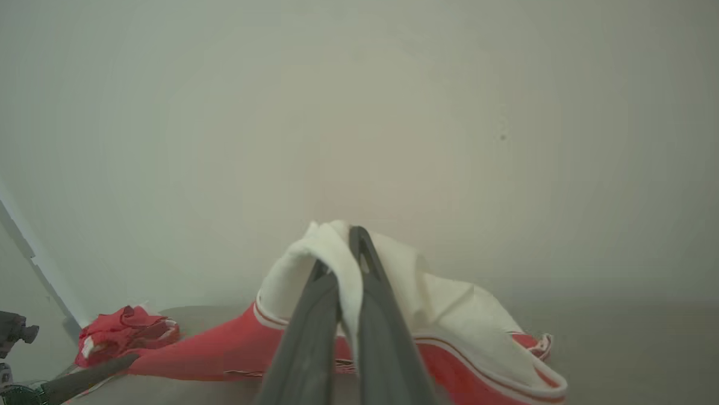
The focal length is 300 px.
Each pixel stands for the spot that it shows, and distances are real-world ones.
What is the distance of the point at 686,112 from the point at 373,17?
15.98 inches

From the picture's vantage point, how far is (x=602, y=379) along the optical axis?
0.223m

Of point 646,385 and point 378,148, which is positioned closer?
point 646,385

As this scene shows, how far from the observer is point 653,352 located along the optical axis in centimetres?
23.1

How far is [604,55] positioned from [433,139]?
0.222 meters

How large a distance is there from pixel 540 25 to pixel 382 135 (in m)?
0.239

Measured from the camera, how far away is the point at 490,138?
43.0cm

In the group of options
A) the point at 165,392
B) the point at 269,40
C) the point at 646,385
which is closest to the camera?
the point at 646,385

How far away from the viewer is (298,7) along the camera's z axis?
0.444 m

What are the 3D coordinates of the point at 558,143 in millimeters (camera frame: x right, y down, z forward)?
(266, -79, 401)

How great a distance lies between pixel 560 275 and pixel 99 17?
2.891 ft

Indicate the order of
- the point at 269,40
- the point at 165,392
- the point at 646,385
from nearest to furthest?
the point at 646,385
the point at 165,392
the point at 269,40

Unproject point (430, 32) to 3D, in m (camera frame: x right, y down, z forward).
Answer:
(0.097, -0.229, 0.421)

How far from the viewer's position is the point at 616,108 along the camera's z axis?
0.367m

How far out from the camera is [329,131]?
489mm

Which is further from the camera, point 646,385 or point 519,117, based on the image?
point 519,117

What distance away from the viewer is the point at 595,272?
16.67 inches

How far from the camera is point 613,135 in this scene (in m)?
0.376

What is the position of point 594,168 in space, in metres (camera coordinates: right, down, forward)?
(0.311, -0.045, 0.392)

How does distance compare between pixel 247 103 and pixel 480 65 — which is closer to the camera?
pixel 480 65

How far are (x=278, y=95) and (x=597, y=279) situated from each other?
56.2cm

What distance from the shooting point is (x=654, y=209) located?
0.378 m

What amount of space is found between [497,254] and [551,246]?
0.249ft
